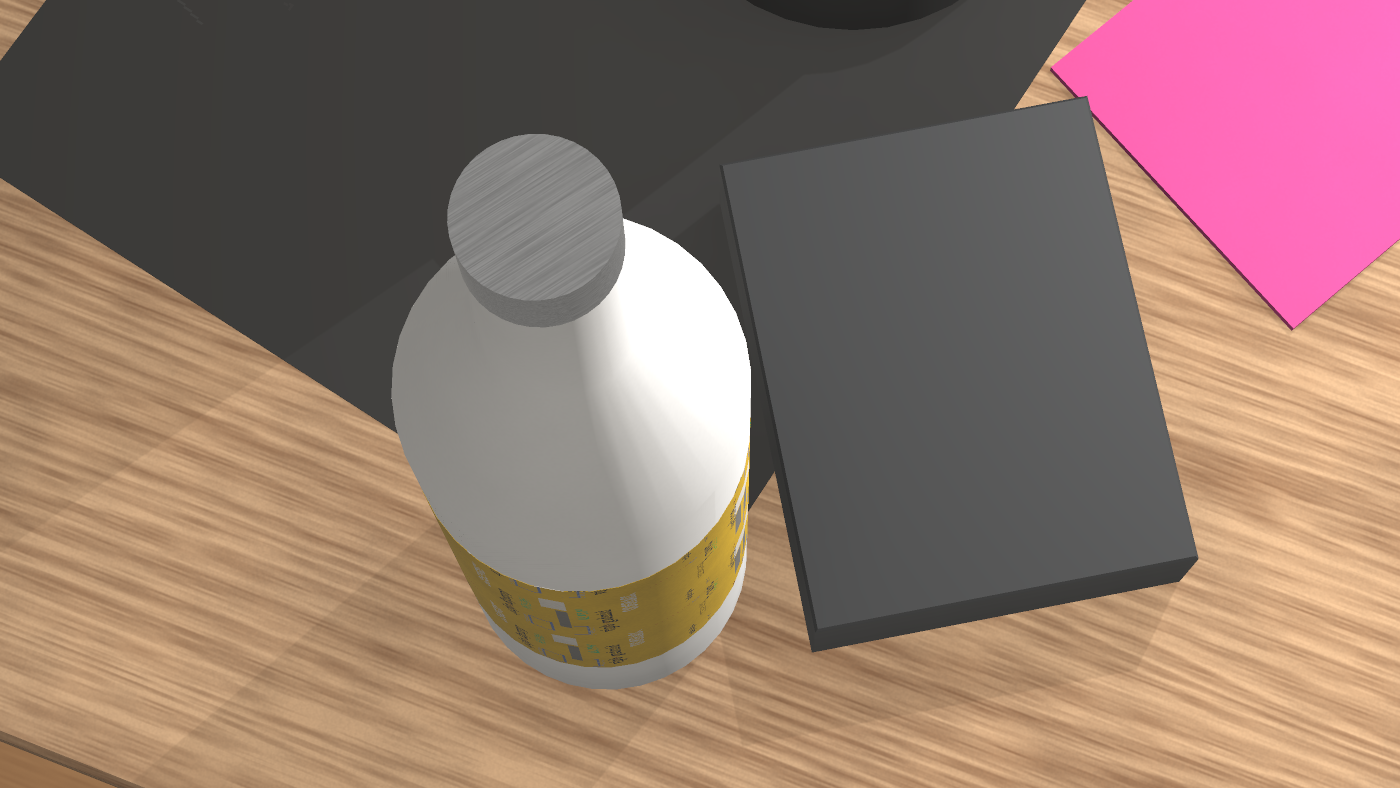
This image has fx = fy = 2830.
Operator: Tell me the distance from the camera to the box at (953, 374). A rough figure will do. Spell it out.
Robot: thirty inches
Operator: How much depth separates the bottle at (578, 420) from the spot at pixel (1028, 486)? A rough figure will do. Spell it out.
Robot: eight inches
Operator: Could you estimate how far the spot at pixel (1274, 551) is from the camera? A rough figure will do. Spell it out.
Robot: thirty inches
